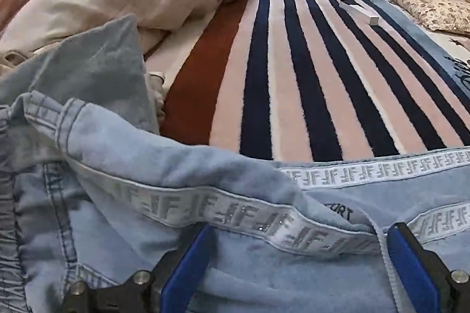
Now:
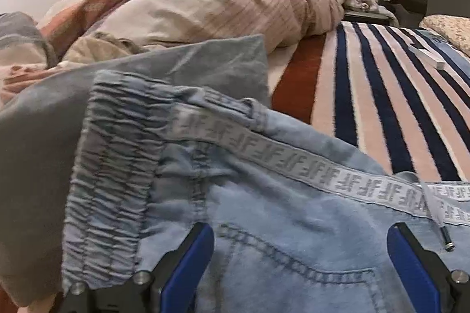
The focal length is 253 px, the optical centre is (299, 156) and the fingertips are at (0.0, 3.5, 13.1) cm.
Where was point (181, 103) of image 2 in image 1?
[17, 126]
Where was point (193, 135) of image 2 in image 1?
[37, 157]
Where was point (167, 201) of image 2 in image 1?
[35, 240]
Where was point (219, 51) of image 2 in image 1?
[79, 47]
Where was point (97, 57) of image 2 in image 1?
out of view
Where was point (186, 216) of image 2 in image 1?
[57, 253]
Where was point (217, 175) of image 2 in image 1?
[70, 197]
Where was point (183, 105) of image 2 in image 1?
[19, 128]
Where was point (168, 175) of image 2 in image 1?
[27, 211]
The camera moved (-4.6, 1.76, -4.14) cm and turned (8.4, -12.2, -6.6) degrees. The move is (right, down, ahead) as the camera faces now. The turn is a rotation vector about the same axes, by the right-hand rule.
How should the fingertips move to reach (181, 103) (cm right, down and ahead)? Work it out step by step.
Match in image 1: (17, 126)
Lens distortion: too large to triangulate
Estimated depth ≈ 13.9 cm
Right of the camera ≈ -7.2 cm
Down from the camera ≈ -3.2 cm
Offset = (right, down, depth) − fingertips = (-7.2, -3.2, 13.9) − (0.0, 3.5, 13.1) = (-7.2, -6.7, 0.8) cm
If I closed now, would that point be between the fingertips? no
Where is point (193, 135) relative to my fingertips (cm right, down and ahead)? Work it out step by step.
Match in image 1: (37, 157)
Lens distortion: too large to triangulate
Estimated depth ≈ 14.7 cm
Right of the camera ≈ -6.6 cm
Down from the camera ≈ -1.3 cm
Offset = (right, down, depth) − fingertips = (-6.6, -1.3, 14.7) − (0.0, 3.5, 13.1) = (-6.6, -4.8, 1.6) cm
If I closed now, would that point be between the fingertips? no
